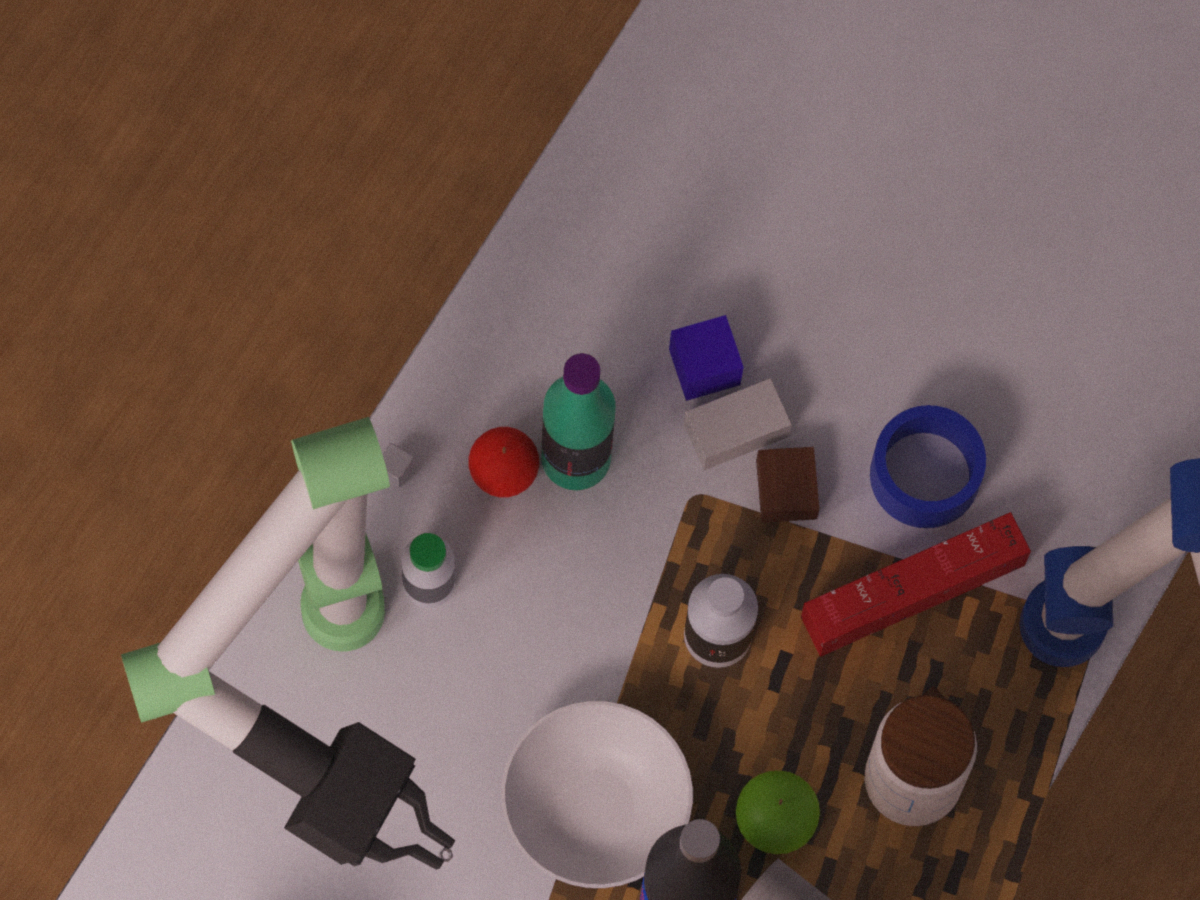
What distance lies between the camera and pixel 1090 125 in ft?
13.038

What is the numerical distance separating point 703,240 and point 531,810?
533 mm

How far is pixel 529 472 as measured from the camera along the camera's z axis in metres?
3.818

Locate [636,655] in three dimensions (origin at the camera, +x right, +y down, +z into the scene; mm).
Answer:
(31, 174, 3816)

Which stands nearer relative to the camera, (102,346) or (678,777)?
(678,777)

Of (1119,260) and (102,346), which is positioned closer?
(1119,260)

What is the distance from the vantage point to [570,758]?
148.82 inches

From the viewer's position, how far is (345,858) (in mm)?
3392

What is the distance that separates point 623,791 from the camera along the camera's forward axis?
377.6 cm

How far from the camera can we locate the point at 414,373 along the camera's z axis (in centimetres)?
388.8

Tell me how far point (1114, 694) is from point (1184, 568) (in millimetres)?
157

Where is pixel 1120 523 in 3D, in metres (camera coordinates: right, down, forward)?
(0.445, 0.063, 3.863)

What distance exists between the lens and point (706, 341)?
385.1cm

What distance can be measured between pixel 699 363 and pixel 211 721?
671 mm

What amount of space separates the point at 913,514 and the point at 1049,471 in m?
0.135

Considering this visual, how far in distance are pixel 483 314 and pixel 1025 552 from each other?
0.512m

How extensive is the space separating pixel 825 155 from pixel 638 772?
58.2cm

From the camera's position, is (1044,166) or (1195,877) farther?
(1195,877)

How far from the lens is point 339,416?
4747mm

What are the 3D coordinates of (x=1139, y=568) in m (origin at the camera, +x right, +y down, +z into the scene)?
(0.429, 0.094, 3.593)

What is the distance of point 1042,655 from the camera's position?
380.6 cm
